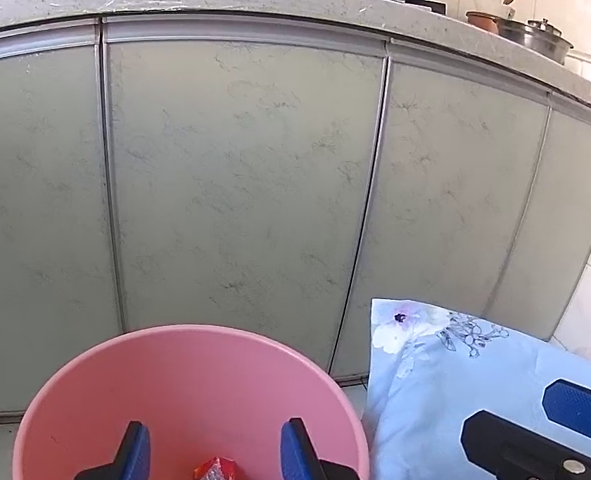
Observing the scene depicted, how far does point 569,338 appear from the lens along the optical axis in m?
1.084

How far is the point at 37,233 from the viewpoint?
1.769 ft

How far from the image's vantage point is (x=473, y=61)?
64.6cm

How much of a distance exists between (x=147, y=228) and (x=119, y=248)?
51 millimetres

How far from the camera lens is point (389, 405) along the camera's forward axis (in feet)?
0.973

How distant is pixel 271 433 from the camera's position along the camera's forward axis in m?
0.340

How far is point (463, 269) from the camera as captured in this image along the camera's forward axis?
33.77 inches

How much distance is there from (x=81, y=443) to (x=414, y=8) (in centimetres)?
67.1

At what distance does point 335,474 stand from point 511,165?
0.828 metres

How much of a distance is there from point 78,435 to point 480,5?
144.1cm

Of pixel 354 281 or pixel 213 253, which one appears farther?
pixel 354 281

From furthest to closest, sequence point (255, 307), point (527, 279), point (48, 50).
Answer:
point (527, 279)
point (255, 307)
point (48, 50)

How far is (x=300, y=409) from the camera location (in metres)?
0.310

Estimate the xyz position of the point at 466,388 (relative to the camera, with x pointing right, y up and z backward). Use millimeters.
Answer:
(144, -113, -322)

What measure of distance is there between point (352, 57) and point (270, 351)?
1.482ft

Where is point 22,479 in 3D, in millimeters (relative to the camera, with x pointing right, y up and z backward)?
(-151, -131, -180)

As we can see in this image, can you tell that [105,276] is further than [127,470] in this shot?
Yes

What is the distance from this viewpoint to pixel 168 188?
584 mm

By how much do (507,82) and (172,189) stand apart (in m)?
0.609

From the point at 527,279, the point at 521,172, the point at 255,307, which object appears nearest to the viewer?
the point at 255,307

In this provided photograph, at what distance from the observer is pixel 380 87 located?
2.039ft

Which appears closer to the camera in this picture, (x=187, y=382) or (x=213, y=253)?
(x=187, y=382)

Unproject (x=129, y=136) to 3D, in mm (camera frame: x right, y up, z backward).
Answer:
(-210, 144, -533)
